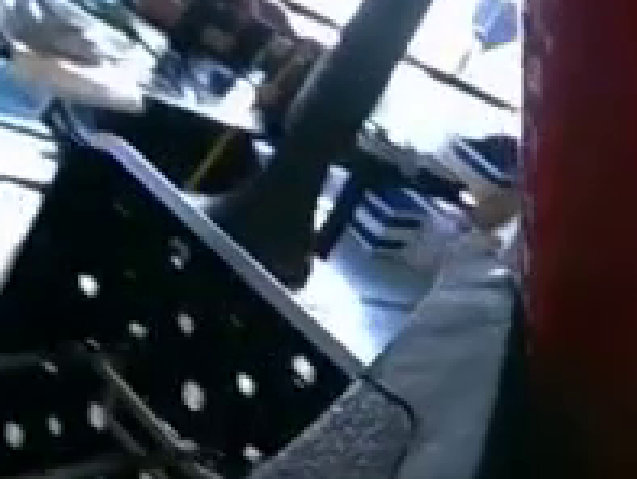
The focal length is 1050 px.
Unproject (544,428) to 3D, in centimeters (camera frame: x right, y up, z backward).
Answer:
(1.8, -1.5, -8.5)

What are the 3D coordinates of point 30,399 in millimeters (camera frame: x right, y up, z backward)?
(-76, -42, -312)

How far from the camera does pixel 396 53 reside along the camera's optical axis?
196.9 centimetres

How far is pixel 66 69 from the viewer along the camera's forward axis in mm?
2110

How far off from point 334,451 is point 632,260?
0.089ft

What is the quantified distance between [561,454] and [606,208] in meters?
0.021

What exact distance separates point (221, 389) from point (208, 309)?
0.066 ft

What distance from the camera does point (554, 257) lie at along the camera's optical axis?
8.0 cm

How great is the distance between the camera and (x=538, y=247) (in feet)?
0.267

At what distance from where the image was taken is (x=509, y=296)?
0.294 feet

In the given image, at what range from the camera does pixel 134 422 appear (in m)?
0.280

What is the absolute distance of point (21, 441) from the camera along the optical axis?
31.9cm

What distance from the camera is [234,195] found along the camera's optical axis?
6.736 feet

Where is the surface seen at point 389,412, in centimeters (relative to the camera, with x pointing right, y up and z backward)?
(0.5, -1.1, -7.1)

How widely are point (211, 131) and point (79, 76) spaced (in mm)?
426

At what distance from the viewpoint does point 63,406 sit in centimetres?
30.4
